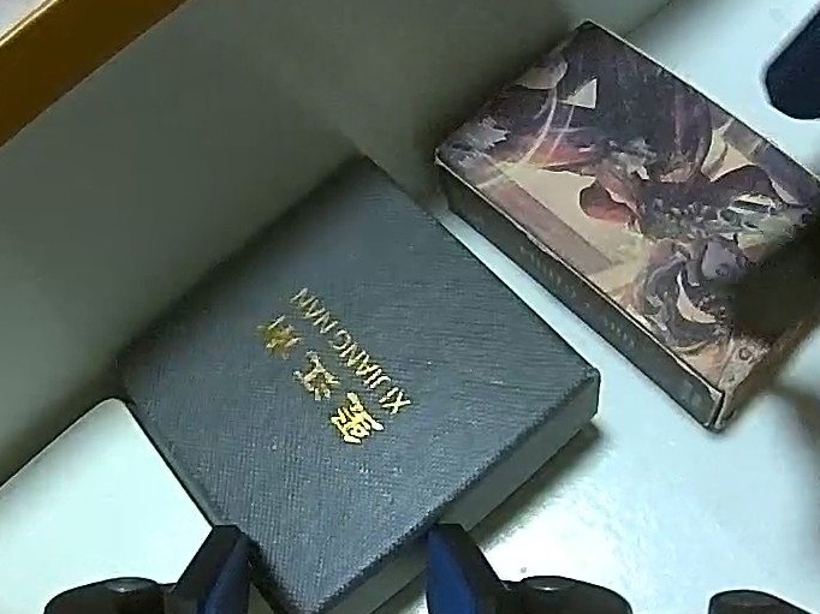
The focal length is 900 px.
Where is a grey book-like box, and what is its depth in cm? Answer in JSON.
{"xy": [351, 385], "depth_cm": 15.1}
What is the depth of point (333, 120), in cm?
16.9
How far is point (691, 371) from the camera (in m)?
0.155
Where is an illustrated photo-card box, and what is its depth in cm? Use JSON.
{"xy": [599, 168], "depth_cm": 17.3}
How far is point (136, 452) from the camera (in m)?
0.171
